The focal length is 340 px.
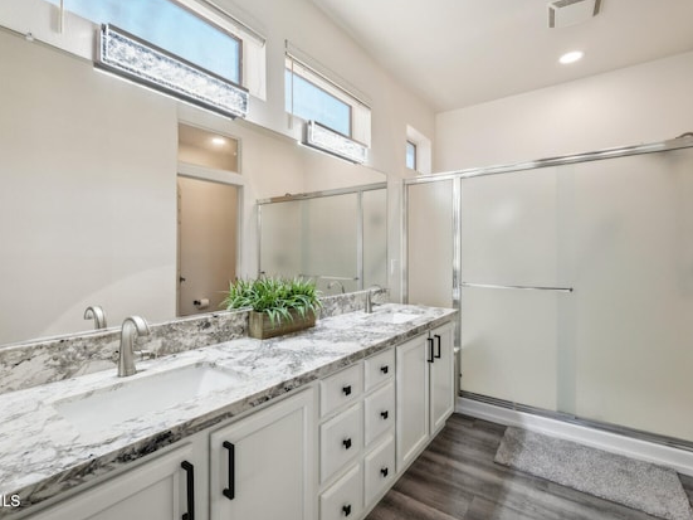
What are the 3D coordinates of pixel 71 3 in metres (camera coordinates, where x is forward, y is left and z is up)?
(1.11, 0.92, 0.86)

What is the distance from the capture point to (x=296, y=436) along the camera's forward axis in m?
1.18

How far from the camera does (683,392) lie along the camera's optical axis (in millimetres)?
2142

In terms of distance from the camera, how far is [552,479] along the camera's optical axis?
6.53 ft

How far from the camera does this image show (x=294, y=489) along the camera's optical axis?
1.18m

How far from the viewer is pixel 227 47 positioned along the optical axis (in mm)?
1653

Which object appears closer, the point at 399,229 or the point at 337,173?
the point at 337,173

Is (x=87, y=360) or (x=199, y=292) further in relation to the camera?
(x=199, y=292)

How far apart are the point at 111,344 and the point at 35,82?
0.87 m

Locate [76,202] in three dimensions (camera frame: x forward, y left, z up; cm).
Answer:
(110, 89, 19)

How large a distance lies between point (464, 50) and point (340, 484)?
284cm

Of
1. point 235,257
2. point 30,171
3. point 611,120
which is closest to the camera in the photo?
point 30,171

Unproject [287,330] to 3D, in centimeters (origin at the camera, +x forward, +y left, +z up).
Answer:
(173, 30, -35)

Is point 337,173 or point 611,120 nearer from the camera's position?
point 337,173

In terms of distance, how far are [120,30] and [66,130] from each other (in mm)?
424

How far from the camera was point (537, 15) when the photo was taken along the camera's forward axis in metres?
2.18

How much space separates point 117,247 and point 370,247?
180 centimetres

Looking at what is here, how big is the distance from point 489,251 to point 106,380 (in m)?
2.57

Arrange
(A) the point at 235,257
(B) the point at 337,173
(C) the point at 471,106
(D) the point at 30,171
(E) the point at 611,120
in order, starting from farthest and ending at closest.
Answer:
1. (C) the point at 471,106
2. (E) the point at 611,120
3. (B) the point at 337,173
4. (A) the point at 235,257
5. (D) the point at 30,171

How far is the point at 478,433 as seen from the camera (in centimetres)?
250

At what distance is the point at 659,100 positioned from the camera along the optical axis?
271cm

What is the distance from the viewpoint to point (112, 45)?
1.18m

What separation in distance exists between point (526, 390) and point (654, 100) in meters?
2.43
